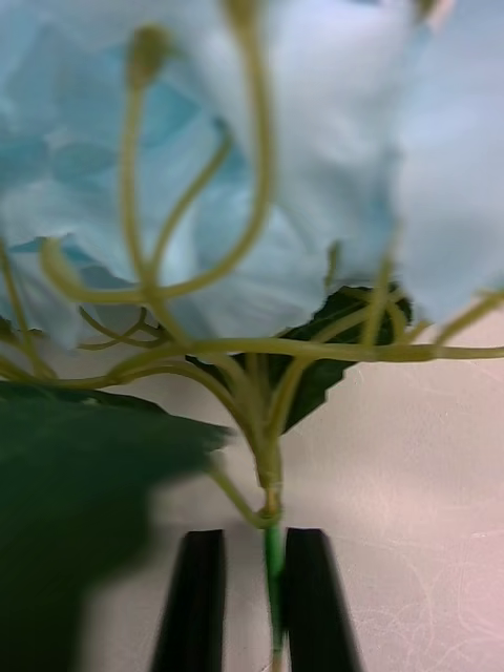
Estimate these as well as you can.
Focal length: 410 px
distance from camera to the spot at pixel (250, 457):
11.1 cm.
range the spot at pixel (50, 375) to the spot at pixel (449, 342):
11.0 cm.
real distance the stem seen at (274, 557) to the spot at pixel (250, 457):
2.7 cm.
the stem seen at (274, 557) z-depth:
10.8 cm.
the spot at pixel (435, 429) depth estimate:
11.5 cm.
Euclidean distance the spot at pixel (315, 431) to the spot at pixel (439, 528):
4.4 cm.
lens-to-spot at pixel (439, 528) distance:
11.3 cm.
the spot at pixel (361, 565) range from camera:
11.1 cm.
